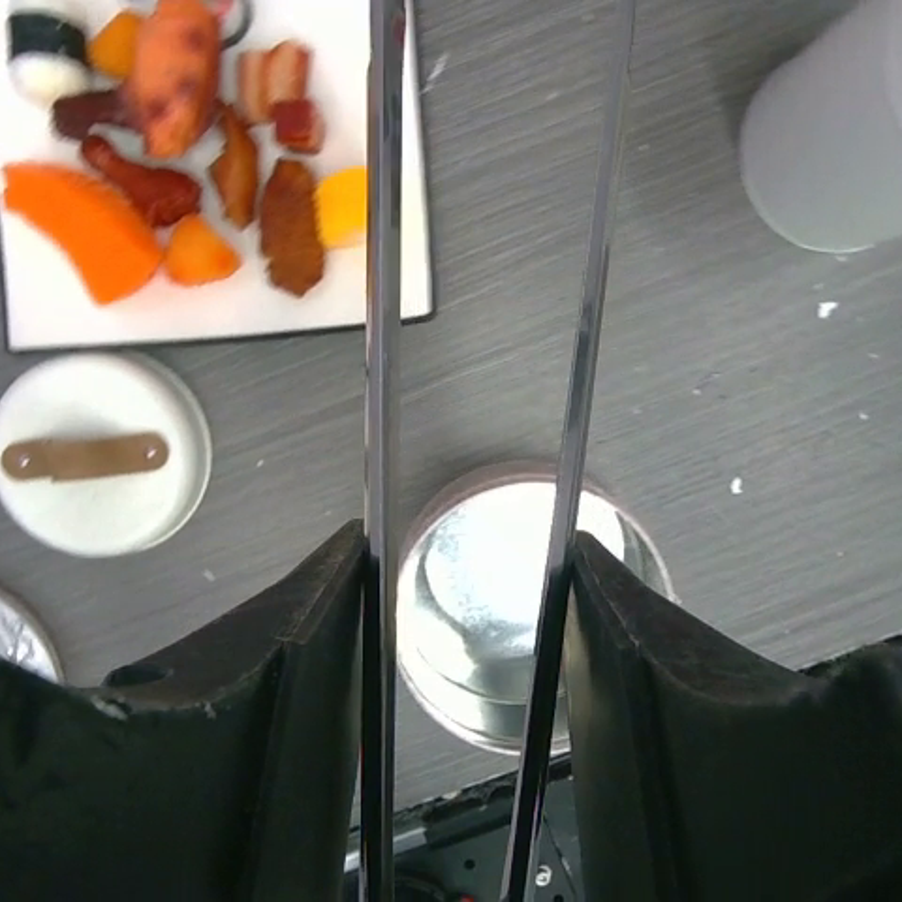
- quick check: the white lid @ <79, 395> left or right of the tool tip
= left
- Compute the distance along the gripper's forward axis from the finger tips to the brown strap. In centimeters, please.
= 14.7
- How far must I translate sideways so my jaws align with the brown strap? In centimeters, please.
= left by 21.4
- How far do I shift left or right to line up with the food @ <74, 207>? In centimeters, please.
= left by 18.8
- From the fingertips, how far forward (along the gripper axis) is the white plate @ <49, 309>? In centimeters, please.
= 20.2
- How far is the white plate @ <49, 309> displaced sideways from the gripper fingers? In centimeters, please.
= left by 20.9
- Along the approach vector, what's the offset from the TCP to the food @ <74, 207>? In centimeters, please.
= 22.7
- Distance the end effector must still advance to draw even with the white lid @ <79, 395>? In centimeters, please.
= 17.2
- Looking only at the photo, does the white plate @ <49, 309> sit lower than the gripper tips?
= no
